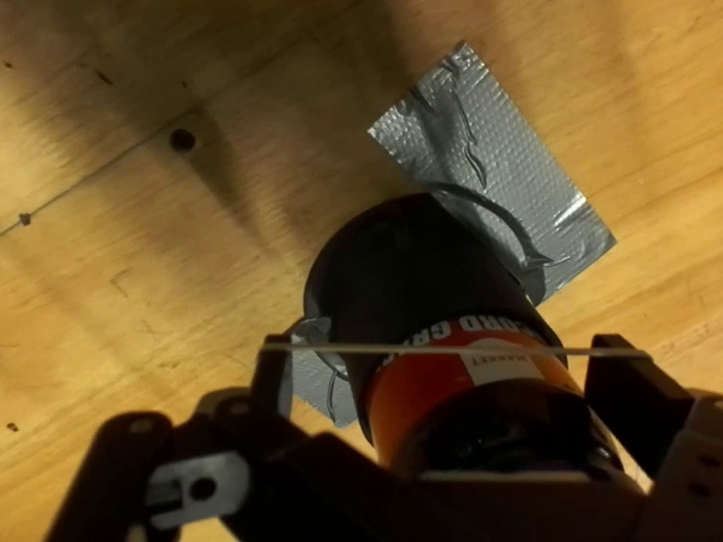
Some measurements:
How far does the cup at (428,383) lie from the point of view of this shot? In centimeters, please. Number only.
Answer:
16.4
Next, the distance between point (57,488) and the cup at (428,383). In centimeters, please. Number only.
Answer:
23.3
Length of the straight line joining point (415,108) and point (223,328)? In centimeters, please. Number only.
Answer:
12.9
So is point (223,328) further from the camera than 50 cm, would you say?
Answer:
Nope.
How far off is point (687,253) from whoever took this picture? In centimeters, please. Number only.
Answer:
28.1
